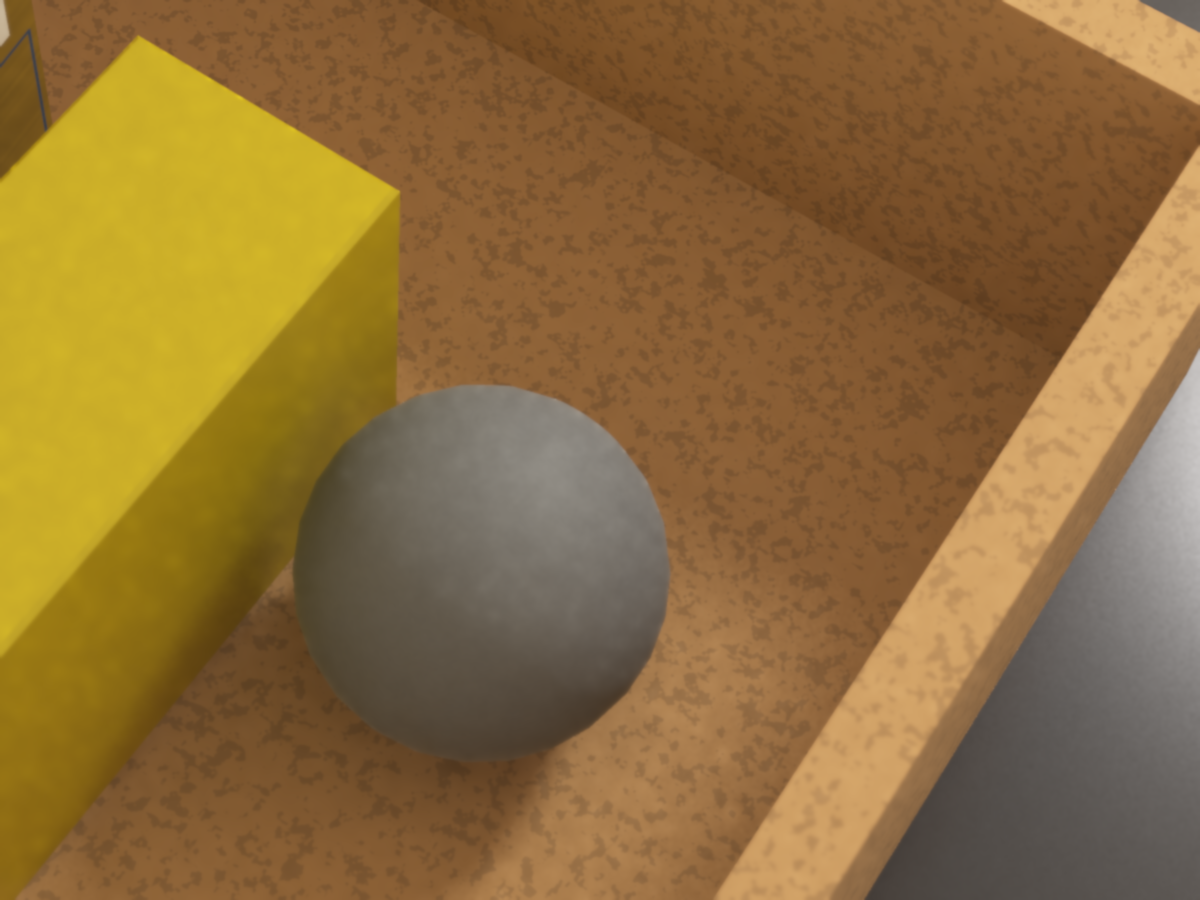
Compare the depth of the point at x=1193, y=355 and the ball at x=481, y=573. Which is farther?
Of the point at x=1193, y=355 and the ball at x=481, y=573, the one farther from the camera is the point at x=1193, y=355.
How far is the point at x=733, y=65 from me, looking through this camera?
The estimated depth of the point at x=733, y=65 from the camera is 0.437 metres.
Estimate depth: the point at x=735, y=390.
As far as I can tell, the point at x=735, y=390 is 0.440 metres from the camera.
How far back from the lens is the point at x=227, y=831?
The depth of the point at x=227, y=831 is 0.399 metres.
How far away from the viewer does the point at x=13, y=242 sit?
The point at x=13, y=242 has a depth from the camera of 0.365 metres.
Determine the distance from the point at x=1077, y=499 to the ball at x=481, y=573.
In the real scene, the point at x=1077, y=499 and the ball at x=481, y=573 are separated by 0.078 metres, point to point.
